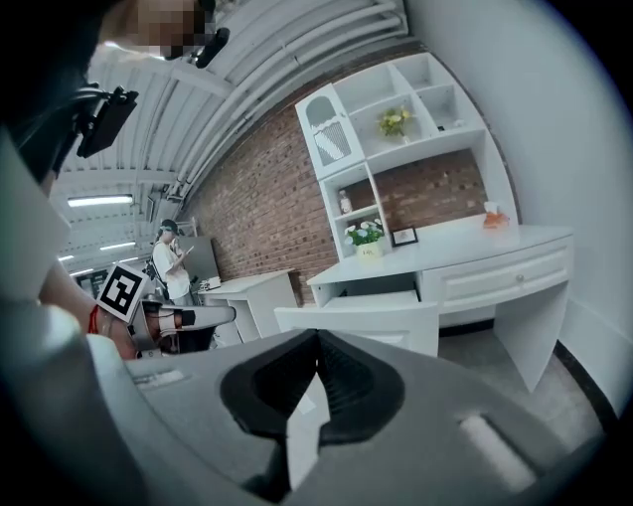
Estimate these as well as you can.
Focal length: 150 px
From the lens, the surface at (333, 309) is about 325 mm away.
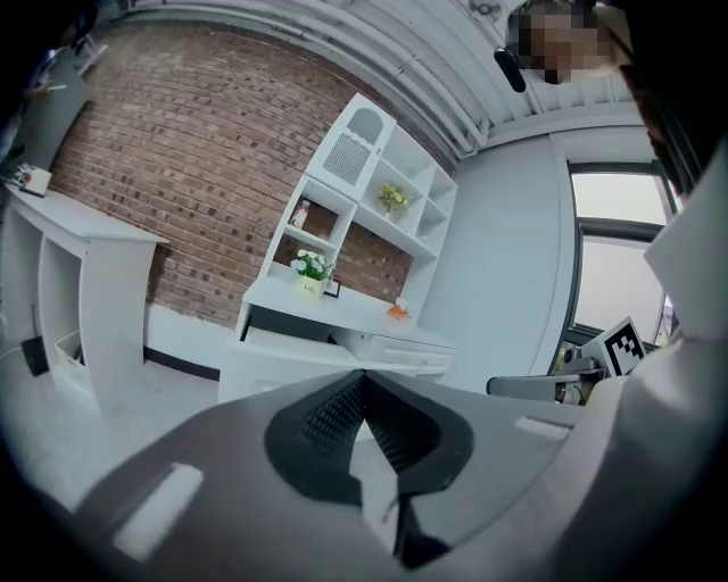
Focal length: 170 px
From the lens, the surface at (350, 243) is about 1168 mm away.
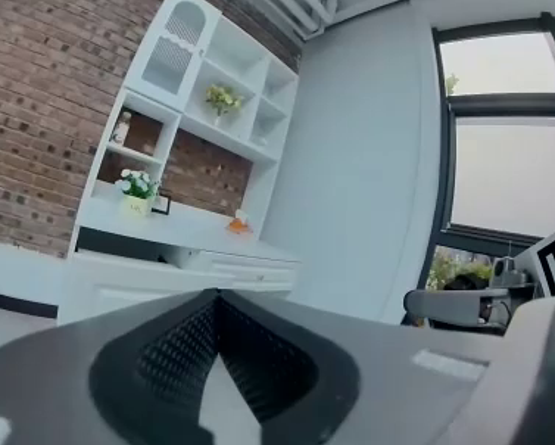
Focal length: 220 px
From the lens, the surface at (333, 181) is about 1498 mm away.
